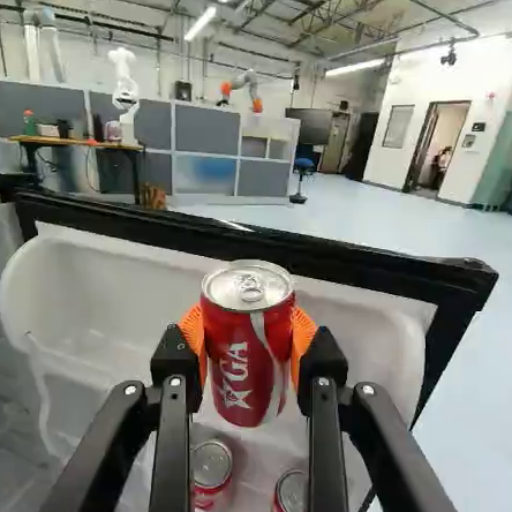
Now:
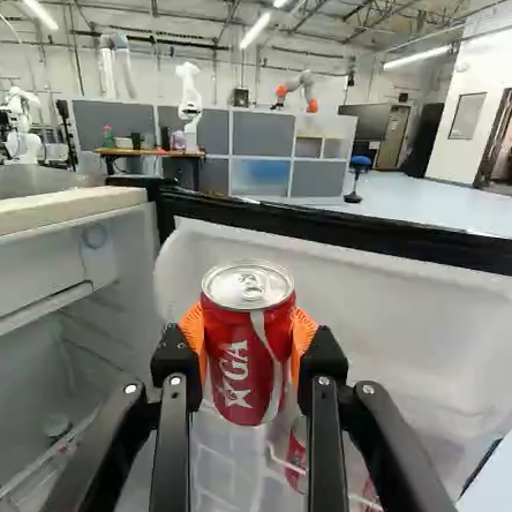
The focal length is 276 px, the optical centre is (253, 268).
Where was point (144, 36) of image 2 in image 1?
[78, 16]
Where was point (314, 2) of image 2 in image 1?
[260, 2]
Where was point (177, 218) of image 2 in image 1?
[39, 224]
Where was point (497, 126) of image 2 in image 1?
[423, 136]
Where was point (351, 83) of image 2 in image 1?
[296, 87]
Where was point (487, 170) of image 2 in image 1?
[414, 175]
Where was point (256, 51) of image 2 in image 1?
[203, 45]
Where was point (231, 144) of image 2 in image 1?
[173, 139]
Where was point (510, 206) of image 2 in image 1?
[432, 209]
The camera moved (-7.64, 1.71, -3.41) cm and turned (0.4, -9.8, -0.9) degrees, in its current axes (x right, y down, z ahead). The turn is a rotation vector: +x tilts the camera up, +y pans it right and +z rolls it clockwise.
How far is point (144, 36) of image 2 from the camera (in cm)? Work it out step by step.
Same point in image 1: (78, 16)
Lens distortion: too large to triangulate
Depth by eye ≈ 661.3 cm
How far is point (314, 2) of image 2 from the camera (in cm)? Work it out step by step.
Same point in image 1: (260, 2)
Lens distortion: too large to triangulate
Depth by eye ≈ 616.0 cm
